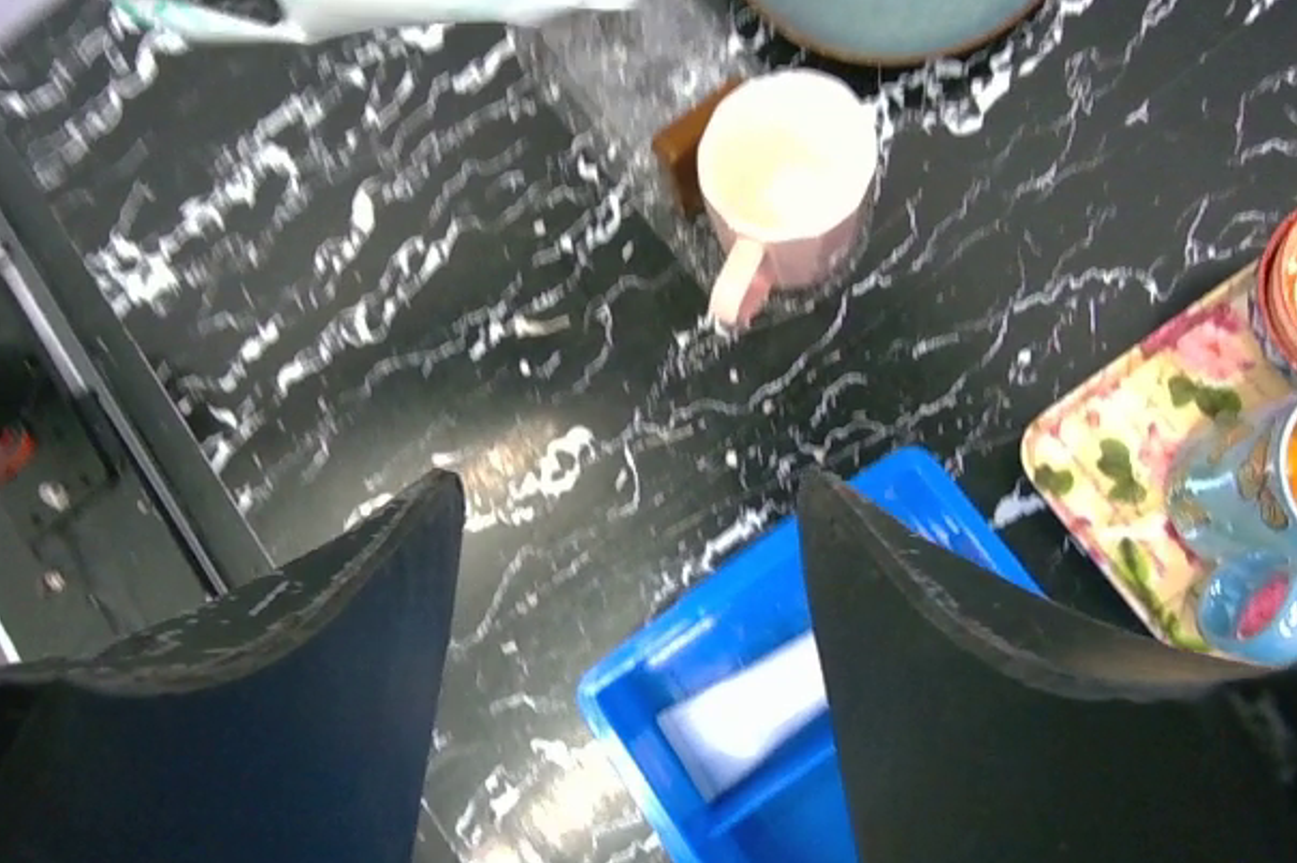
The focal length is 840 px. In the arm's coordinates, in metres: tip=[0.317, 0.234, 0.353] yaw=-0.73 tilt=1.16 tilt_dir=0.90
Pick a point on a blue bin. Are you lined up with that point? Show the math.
Blue bin: pixel (776, 834)
Spot straight below the gripper: (726, 581)
Offset right in the picture ≈ 0.016 m
Offset up in the picture ≈ -0.123 m
Picture right, in the arm's axes = (cos(yaw), sin(yaw)) = (cos(-0.73), sin(-0.73)) = (0.745, -0.667)
Picture up, in the arm's axes = (-sin(yaw), cos(yaw)) = (0.667, 0.745)
Move = offset right * picture right + offset up * picture up = 0.016 * (0.745, -0.667) + (-0.123) * (0.667, 0.745) = (-0.070, -0.102) m
New position = tip + move = (0.317, 0.234) + (-0.070, -0.102) = (0.247, 0.132) m
Distance to move = sqrt((-0.070)^2 + (-0.102)^2) = 0.124 m
Lined up (within 0.02 m)? 0.124 >= 0.02, so no
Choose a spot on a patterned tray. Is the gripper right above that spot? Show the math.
Patterned tray: pixel (1100, 451)
Spot straight below the gripper: (726, 581)
Offset right in the picture ≈ 0.199 m
Offset up in the picture ≈ 0.068 m
Picture right, in the arm's axes = (cos(yaw), sin(yaw)) = (cos(-0.73), sin(-0.73)) = (0.745, -0.667)
Picture up, in the arm's axes = (-sin(yaw), cos(yaw)) = (0.667, 0.745)
Move = offset right * picture right + offset up * picture up = 0.199 * (0.745, -0.667) + 0.068 * (0.667, 0.745) = (0.194, -0.082) m
New position = tip + move = (0.317, 0.234) + (0.194, -0.082) = (0.511, 0.152) m
Distance to move = sqrt(0.194^2 + (-0.082)^2) = 0.211 m
Lined up (within 0.02 m)? 0.211 >= 0.02, so no
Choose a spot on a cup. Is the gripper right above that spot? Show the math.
Cup: pixel (791, 142)
Spot straight below the gripper: (726, 581)
Offset right in the picture ≈ 0.041 m
Offset up in the picture ≈ 0.202 m
Picture right, in the arm's axes = (cos(yaw), sin(yaw)) = (cos(-0.73), sin(-0.73)) = (0.745, -0.667)
Picture up, in the arm's axes = (-sin(yaw), cos(yaw)) = (0.667, 0.745)
Move = offset right * picture right + offset up * picture up = 0.041 * (0.745, -0.667) + 0.202 * (0.667, 0.745) = (0.165, 0.123) m
New position = tip + move = (0.317, 0.234) + (0.165, 0.123) = (0.482, 0.357) m
Distance to move = sqrt(0.165^2 + 0.123^2) = 0.206 m
Lined up (within 0.02 m)? 0.206 >= 0.02, so no
